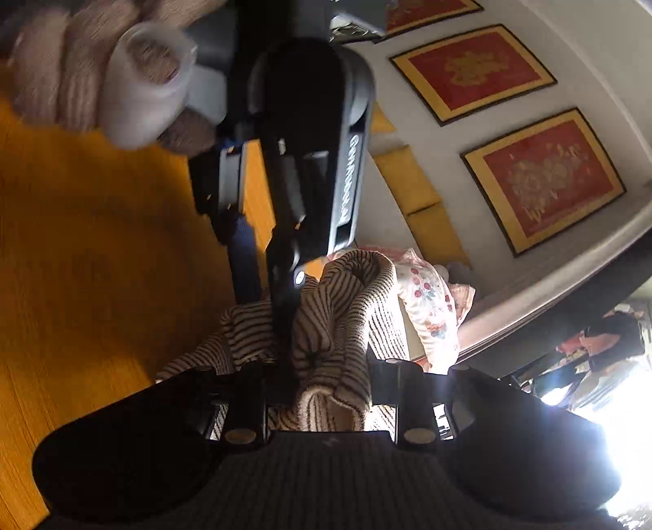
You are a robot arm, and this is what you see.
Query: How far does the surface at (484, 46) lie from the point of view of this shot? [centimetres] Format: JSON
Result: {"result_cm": 161.8}
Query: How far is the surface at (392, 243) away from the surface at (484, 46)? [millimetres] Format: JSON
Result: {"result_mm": 1828}
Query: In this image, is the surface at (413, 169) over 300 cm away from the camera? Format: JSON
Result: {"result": false}
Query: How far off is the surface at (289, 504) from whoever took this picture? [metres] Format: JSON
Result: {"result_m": 0.038}
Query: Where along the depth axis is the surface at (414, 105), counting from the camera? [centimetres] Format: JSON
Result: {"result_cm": 173.6}
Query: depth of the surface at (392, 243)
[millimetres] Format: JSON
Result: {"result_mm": 1535}
